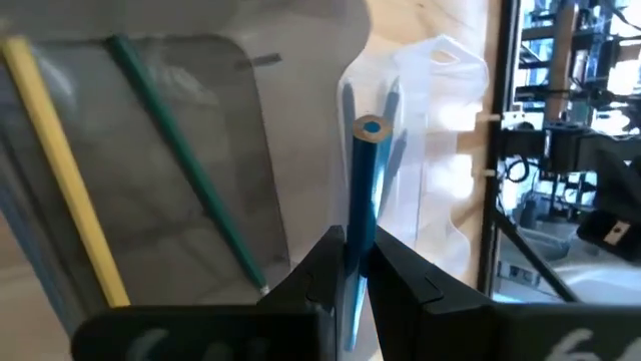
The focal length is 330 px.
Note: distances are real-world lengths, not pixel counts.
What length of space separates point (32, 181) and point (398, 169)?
0.31 meters

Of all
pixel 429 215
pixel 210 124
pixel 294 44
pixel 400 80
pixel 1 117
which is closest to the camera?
pixel 1 117

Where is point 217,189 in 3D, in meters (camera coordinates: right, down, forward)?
(-0.062, 0.003, 0.191)

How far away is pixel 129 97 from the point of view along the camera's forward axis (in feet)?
0.49

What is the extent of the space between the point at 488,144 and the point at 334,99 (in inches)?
19.08

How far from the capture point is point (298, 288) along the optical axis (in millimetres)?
64

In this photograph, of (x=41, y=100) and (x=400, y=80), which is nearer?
(x=41, y=100)

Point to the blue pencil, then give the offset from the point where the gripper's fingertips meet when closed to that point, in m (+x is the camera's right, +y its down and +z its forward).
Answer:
(363, 191), offset (-0.001, -0.017, -0.032)

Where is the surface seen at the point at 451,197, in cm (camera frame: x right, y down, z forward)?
(20.1, 2.1, 51.0)

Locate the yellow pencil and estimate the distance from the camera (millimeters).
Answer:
[61, 171], 130 millimeters

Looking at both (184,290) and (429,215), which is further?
(429,215)

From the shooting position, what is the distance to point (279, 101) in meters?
0.22

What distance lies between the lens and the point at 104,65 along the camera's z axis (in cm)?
14.0

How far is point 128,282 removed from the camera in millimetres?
159

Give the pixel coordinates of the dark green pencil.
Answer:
[191, 167]

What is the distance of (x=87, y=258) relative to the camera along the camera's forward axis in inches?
5.66

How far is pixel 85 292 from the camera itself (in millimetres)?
146

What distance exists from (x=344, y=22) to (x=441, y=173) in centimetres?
27.9

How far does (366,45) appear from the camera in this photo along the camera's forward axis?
11.22 inches

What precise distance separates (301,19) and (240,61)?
2.48 inches
